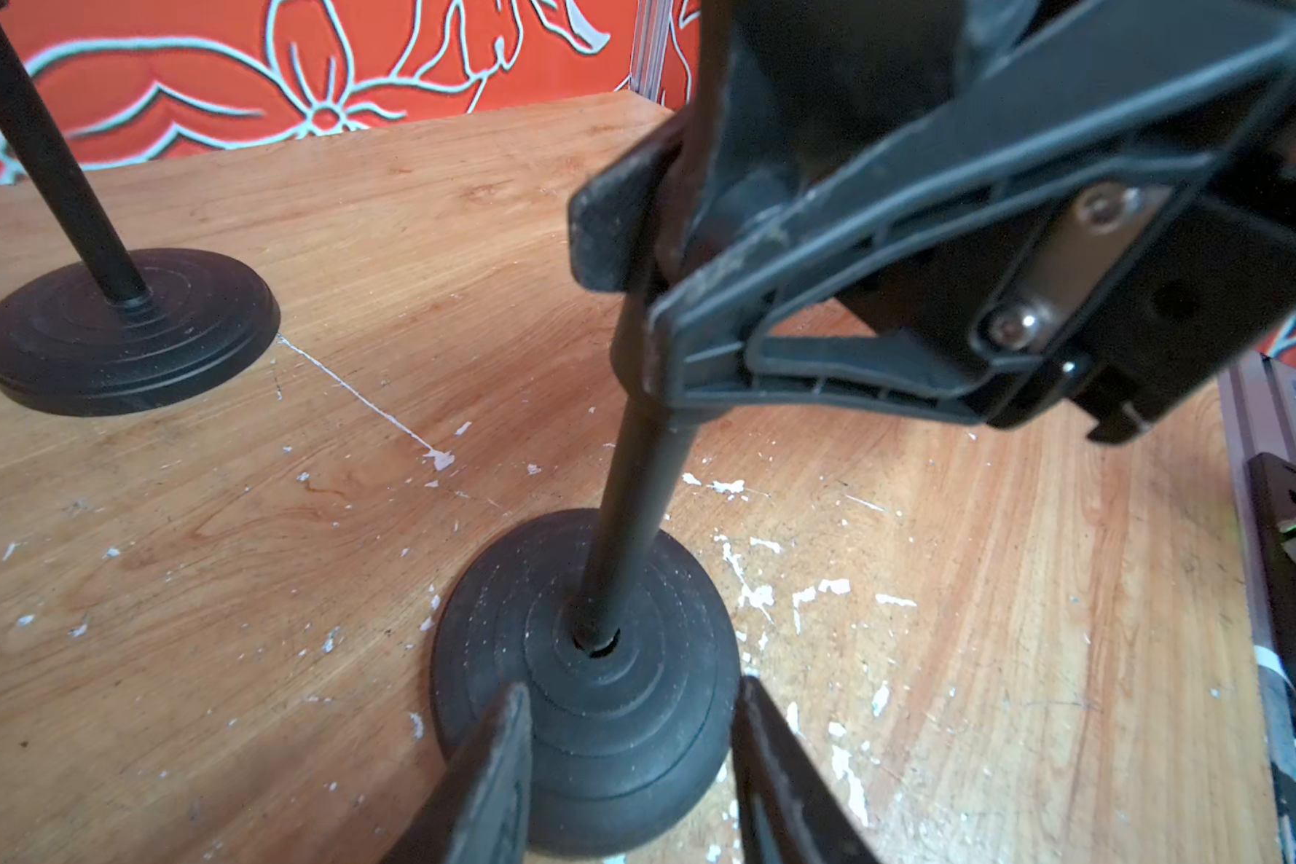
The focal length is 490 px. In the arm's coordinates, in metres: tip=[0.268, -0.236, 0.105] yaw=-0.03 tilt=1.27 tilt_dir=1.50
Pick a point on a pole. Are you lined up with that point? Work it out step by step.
Pole: pixel (640, 492)
Where the gripper would land, going straight down: (591, 795)
Offset right in the image ≈ -0.001 m
Offset up in the image ≈ 0.033 m
Image right, in the arm's axes = (cos(yaw), sin(yaw)) = (cos(-0.03), sin(-0.03)) = (1.000, -0.030)
Image up, in the arm's axes = (-sin(yaw), cos(yaw)) = (0.030, 1.000)
Move = offset right × image right + offset up × image up = -0.001 × (1.000, -0.030) + 0.033 × (0.030, 1.000) = (0.000, 0.033) m
Target = tip + move = (0.268, -0.236) + (0.000, 0.033) = (0.268, -0.203) m
Distance to move = √(0.000² + 0.033²) = 0.033 m
Lined up (within 0.02 m)? 0.033 ≥ 0.02, so no
